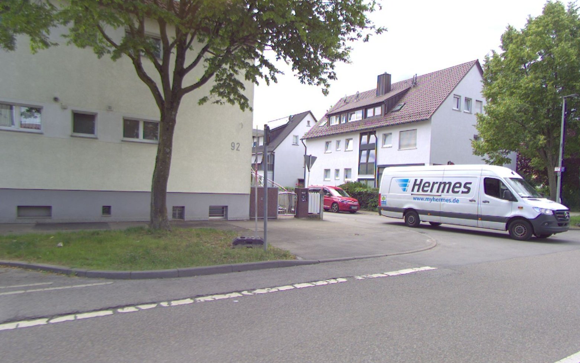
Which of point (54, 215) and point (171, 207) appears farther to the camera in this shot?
point (171, 207)

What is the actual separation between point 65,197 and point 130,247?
5368 millimetres

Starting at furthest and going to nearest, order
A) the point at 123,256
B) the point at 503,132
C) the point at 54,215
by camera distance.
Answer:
the point at 503,132, the point at 54,215, the point at 123,256

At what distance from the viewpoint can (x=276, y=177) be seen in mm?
47775

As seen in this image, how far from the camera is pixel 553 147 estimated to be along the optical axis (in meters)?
20.8

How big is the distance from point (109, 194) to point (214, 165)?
3.82 metres

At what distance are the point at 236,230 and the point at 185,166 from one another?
12.8 ft

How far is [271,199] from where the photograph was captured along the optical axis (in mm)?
15530

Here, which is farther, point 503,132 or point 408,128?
point 408,128

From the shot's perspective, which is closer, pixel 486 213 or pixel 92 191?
pixel 92 191

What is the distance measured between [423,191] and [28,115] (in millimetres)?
14559

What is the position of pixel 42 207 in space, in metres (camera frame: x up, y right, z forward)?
(-0.78, -7.80, 11.40)

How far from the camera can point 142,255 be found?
730 cm

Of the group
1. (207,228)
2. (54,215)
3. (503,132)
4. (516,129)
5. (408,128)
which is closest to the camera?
(207,228)

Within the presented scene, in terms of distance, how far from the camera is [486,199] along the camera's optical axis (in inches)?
531

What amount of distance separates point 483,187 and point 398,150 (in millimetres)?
16199

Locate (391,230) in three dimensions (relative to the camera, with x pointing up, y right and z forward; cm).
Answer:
(-168, 363, 1319)

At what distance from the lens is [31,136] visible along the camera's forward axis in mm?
10914

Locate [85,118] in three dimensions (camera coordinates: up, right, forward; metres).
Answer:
(2.23, -7.54, 13.41)

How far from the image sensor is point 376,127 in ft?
105

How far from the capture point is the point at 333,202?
977 inches

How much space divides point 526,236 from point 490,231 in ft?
4.65

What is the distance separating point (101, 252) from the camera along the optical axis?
7336 millimetres
